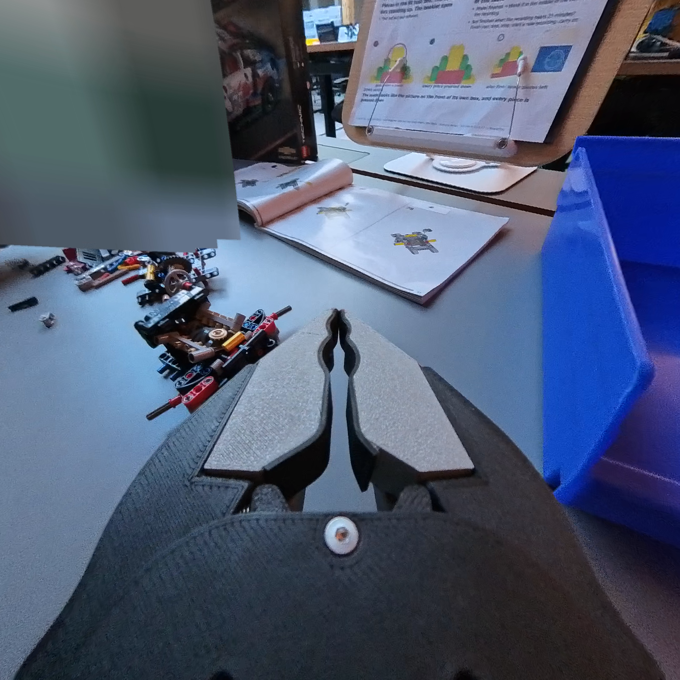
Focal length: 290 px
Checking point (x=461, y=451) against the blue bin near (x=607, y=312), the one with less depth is point (x=461, y=451).
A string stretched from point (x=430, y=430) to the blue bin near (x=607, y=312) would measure ten centimetres.
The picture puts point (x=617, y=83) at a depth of one hundred eight centimetres.
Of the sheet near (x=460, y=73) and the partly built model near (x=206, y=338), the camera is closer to the partly built model.
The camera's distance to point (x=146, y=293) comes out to thirty centimetres.
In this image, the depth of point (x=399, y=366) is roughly ten centimetres.
